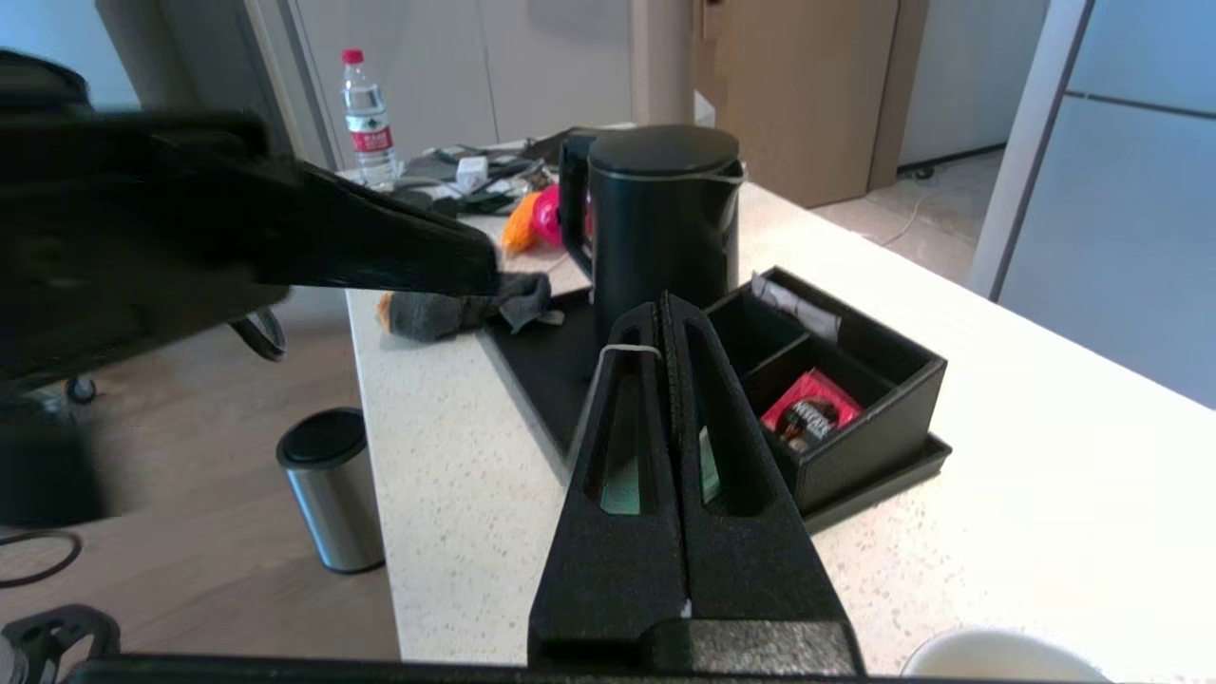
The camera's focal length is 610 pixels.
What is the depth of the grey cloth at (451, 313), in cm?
61.0
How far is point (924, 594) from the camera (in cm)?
35.2
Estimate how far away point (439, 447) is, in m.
0.491
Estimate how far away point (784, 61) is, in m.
2.531
